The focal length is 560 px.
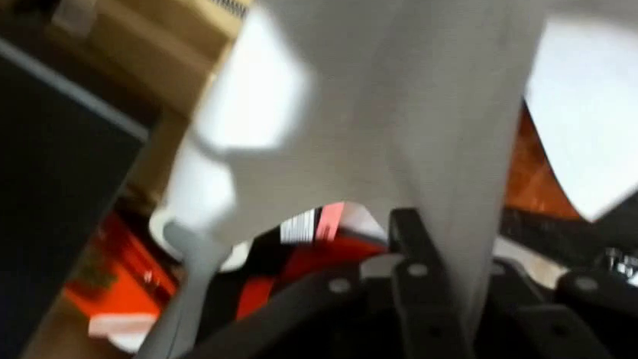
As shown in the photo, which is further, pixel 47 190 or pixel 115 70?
pixel 115 70

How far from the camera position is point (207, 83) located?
41.2 centimetres

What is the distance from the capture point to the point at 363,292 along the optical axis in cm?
12.2

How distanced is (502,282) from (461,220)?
22 mm

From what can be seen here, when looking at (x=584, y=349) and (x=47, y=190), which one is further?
(x=47, y=190)

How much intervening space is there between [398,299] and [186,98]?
0.341 metres

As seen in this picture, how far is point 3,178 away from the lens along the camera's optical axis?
0.189m

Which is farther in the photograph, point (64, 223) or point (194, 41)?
point (194, 41)

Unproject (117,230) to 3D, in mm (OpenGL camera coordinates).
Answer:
(-142, -36, -394)

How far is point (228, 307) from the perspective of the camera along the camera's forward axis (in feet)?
1.325

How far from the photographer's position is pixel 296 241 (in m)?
0.462

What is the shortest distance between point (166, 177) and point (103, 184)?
0.663 feet

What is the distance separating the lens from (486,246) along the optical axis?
128mm

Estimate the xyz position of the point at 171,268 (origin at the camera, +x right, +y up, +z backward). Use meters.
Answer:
(-0.108, -0.065, -0.411)

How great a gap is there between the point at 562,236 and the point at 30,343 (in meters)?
0.379

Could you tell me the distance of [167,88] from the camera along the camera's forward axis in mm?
416

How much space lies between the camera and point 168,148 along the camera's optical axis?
1.362 feet

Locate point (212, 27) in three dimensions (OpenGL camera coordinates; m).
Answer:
(-0.073, 0.103, -0.384)

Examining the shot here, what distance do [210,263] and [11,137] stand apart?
173 millimetres

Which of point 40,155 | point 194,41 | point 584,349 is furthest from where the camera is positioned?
point 194,41

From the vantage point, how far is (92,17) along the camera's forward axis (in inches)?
15.25

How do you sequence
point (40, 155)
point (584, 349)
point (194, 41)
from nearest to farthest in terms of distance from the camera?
point (584, 349)
point (40, 155)
point (194, 41)

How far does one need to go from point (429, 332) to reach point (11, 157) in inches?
6.23
